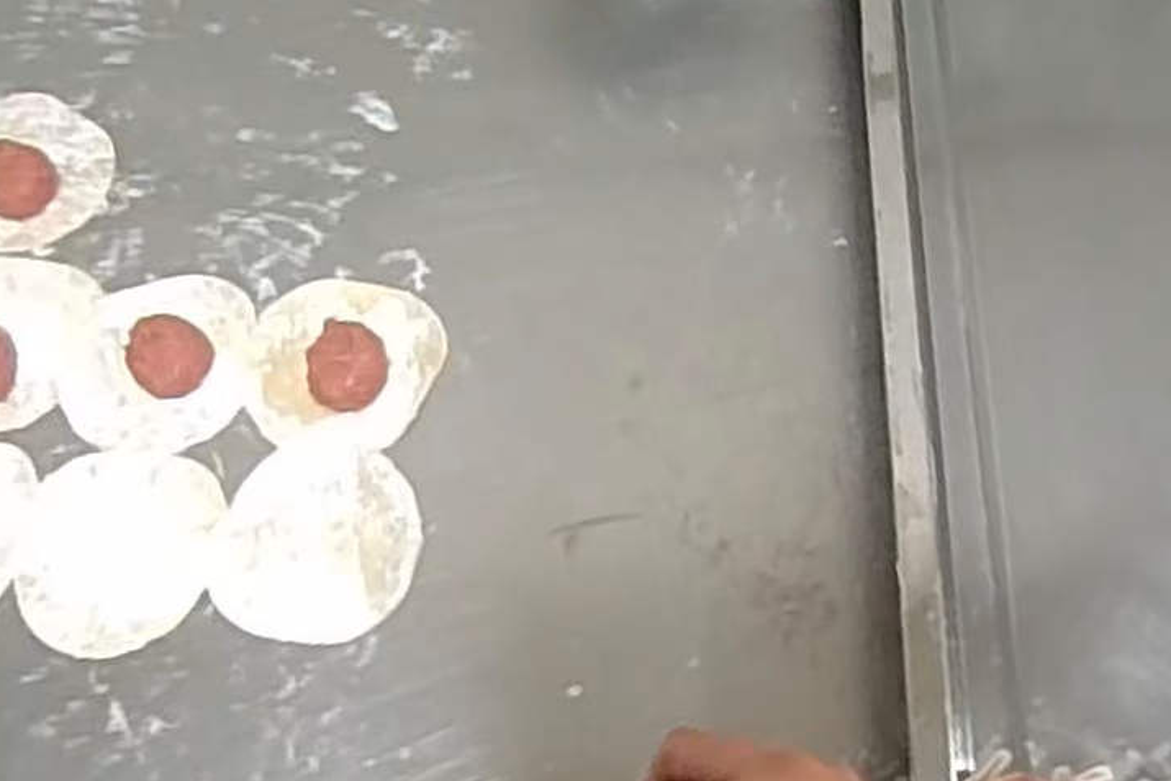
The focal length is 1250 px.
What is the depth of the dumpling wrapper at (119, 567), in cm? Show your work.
Edges: (18, 553), (210, 553)
True size ≈ 7.7 cm
Size in the image = 210 − 18 = 192 px
Depth = focal length × true size ÷ size in the image = 1250 × 7.7 ÷ 192 = 50.1 cm
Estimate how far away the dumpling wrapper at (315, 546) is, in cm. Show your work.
Edges: (211, 545), (423, 545)
True size ≈ 8.5 cm
Size in the image = 423 − 211 = 212 px
Depth = focal length × true size ÷ size in the image = 1250 × 8.5 ÷ 212 = 50.1 cm
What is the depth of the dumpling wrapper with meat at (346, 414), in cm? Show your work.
Edges: (248, 353), (448, 353)
True size ≈ 8.6 cm
Size in the image = 448 − 248 = 200 px
Depth = focal length × true size ÷ size in the image = 1250 × 8.6 ÷ 200 = 53.8 cm
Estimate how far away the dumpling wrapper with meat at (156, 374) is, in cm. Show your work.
Edges: (60, 371), (248, 371)
True size ≈ 8.0 cm
Size in the image = 248 − 60 = 188 px
Depth = focal length × true size ÷ size in the image = 1250 × 8.0 ÷ 188 = 53.2 cm
